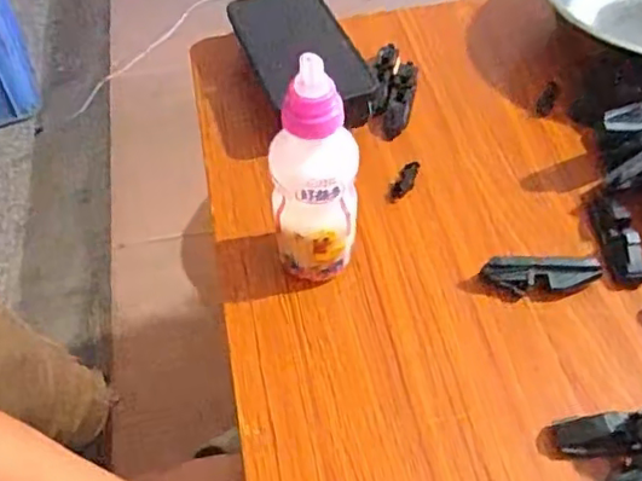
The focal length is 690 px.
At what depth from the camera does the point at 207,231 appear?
1.28m

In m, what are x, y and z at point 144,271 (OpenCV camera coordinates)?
(-0.326, 0.057, 1.259)

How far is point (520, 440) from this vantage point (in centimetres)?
39.3

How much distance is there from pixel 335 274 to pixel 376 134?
14.2cm

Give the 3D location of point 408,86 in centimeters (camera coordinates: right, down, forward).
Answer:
(7.0, -12.4, 55.8)

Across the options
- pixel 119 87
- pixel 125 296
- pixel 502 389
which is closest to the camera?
pixel 502 389

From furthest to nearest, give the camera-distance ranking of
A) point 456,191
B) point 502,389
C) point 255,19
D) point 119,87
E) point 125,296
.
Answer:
point 119,87 > point 125,296 > point 255,19 > point 456,191 > point 502,389

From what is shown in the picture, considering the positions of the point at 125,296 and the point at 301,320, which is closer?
the point at 301,320

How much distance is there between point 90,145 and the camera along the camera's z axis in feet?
5.04

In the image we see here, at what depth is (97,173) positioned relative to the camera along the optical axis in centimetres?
147.7

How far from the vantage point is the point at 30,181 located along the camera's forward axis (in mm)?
1477

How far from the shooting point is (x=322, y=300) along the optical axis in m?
0.45

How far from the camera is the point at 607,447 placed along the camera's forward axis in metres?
0.38

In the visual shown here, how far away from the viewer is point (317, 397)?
407 mm

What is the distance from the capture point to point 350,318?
441 mm

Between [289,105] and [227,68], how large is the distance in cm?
25.2

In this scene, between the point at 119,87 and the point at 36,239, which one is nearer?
the point at 36,239

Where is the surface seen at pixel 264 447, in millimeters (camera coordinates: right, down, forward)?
(-32, 117, 387)

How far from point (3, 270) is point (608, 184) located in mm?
1187

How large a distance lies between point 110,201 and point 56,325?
1.005ft

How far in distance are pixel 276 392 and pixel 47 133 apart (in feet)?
4.52
